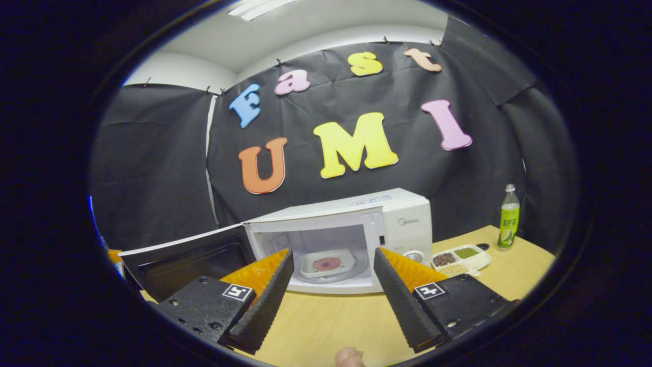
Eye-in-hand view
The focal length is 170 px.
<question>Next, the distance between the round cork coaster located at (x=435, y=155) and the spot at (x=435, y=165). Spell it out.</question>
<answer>Round cork coaster not visible</answer>
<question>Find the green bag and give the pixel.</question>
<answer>Can't see any green bag</answer>
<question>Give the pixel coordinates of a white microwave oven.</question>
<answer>(x=402, y=224)</answer>
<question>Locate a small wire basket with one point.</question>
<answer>No small wire basket in view</answer>
